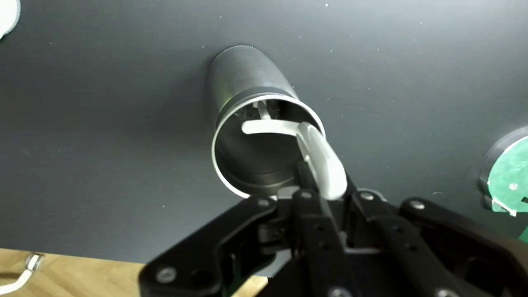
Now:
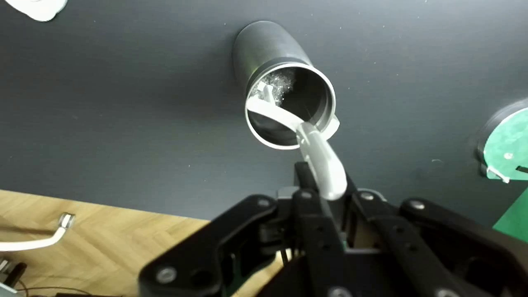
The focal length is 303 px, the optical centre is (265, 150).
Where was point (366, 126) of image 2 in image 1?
[361, 157]
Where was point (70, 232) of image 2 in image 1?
[37, 274]
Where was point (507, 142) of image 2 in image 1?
[512, 172]
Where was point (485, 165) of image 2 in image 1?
[489, 197]
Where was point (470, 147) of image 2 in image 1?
[473, 178]
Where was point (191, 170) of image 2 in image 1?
[163, 212]
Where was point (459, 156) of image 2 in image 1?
[461, 188]
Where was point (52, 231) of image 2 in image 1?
[17, 274]
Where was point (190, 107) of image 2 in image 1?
[162, 140]
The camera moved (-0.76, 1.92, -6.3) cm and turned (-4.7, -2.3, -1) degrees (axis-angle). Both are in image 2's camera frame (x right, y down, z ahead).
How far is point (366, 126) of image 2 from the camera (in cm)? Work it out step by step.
Same point in image 1: (361, 157)
Lens distortion: small
Corrected for the turn = (361, 157) rotated by (4.7, 2.3, 1) degrees = (375, 134)
Disparity in x = 375 − 366 = 9 px, too small to triangulate
Depth by eye ≈ 56.7 cm
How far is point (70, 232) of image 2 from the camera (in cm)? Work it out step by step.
Same point in image 1: (37, 274)
Lens distortion: small
Corrected for the turn = (37, 274) rotated by (4.7, 2.3, 1) degrees = (60, 239)
Disparity in x = 60 − 70 = -10 px
Pixels from centre = 60 − 265 = -205 px
Depth = (focal length × move right − pixels from centre × move ahead) ÷ disparity = (303 × (-0.76) − (-205) × (-6.3)) ÷ (-10) = (-230.28 − 1291.5) ÷ (-10) = -1521.78 ÷ (-10) = 152.2 cm
